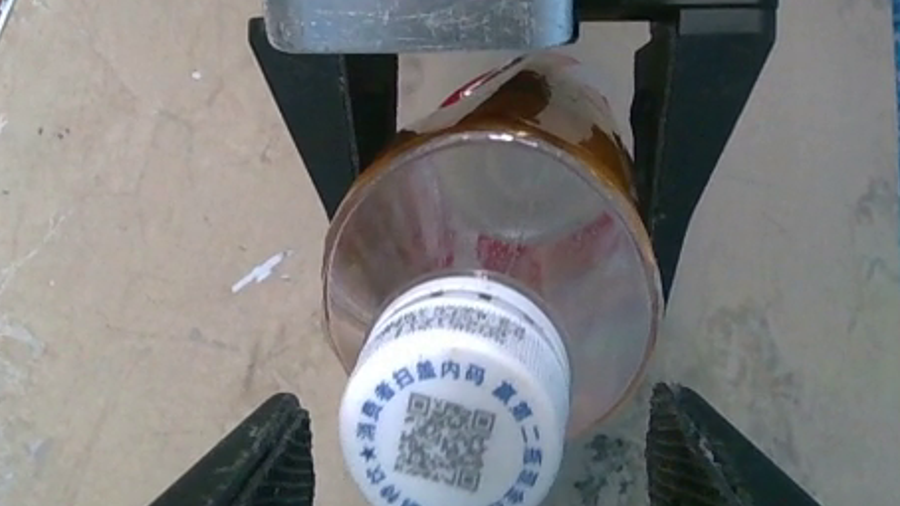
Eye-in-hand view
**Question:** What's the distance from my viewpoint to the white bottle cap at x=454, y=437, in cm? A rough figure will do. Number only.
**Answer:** 10

